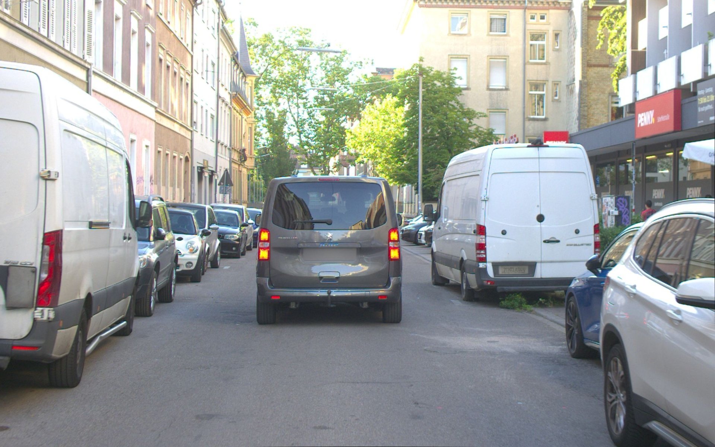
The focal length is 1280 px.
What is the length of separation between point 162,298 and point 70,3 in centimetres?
1424

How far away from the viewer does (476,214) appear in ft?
67.8

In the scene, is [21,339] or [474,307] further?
[474,307]

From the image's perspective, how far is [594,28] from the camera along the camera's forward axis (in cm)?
7892

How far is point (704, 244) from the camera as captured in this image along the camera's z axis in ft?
23.9

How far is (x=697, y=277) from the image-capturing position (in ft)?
23.0

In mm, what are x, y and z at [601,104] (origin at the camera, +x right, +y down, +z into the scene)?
(15378, -7071, 79712)

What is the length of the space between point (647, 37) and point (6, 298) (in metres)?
61.5

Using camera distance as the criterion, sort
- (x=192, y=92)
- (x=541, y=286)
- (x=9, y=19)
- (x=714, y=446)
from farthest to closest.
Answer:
1. (x=192, y=92)
2. (x=9, y=19)
3. (x=541, y=286)
4. (x=714, y=446)

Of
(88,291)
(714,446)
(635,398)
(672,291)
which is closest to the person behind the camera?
(714,446)

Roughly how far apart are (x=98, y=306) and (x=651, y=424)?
5434 mm

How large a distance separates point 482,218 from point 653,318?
12398 mm

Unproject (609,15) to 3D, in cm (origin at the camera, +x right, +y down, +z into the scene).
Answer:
(1586, -1261, 7969)

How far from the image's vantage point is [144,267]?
14.9 metres

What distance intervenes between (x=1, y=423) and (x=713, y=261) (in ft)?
16.7

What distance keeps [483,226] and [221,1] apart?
48001 mm

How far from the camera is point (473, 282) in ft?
69.3

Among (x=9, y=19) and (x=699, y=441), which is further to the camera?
(x=9, y=19)

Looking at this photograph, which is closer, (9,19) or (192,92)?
(9,19)

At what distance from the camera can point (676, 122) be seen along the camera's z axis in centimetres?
3232

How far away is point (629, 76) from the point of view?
75308 mm

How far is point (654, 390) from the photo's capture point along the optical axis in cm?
751

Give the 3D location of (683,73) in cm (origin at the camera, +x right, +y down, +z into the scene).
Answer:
(1468, -647, 5708)
